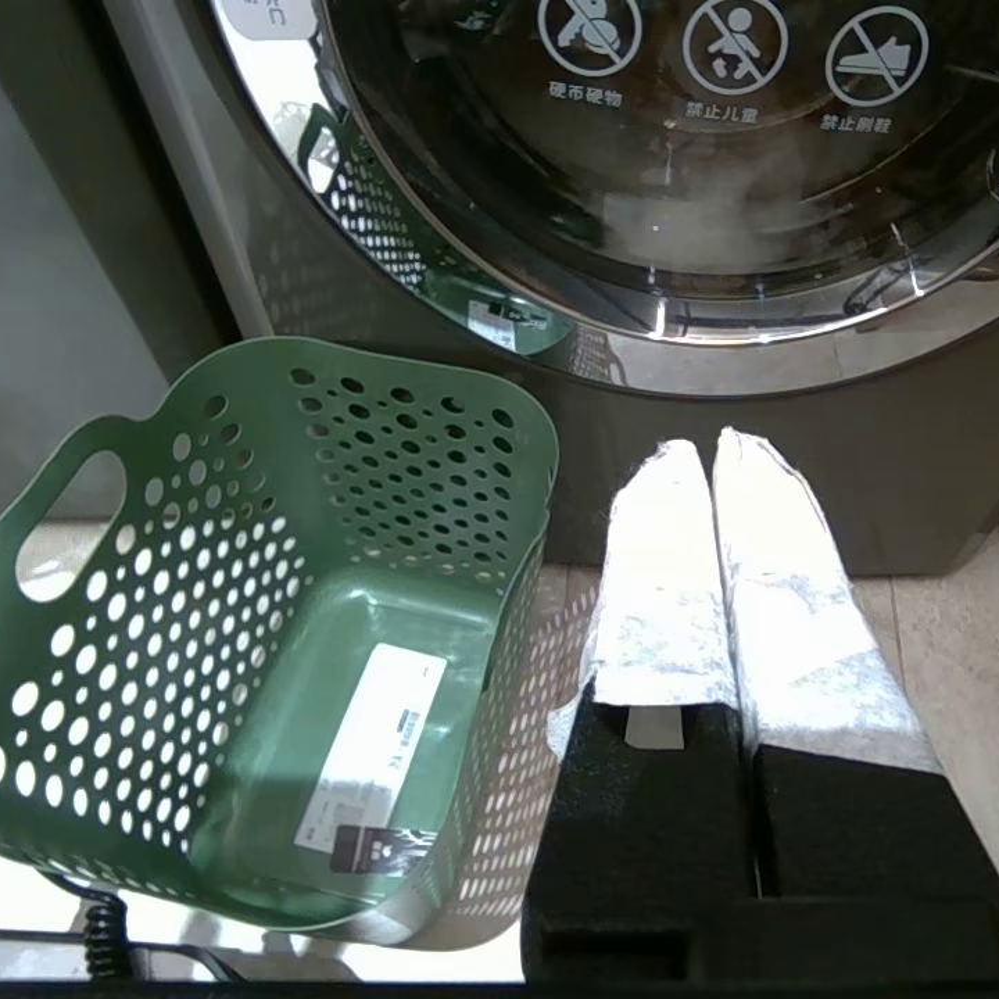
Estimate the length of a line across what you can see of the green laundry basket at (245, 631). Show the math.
True size ≈ 42.9 cm
Endpoints: (192, 904), (302, 340)
Size in the image = √((302 - 192)² + (904 - 340)²) = 575 px
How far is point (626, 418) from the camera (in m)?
0.67
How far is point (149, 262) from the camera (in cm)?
62.8
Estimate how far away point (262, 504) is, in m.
0.72
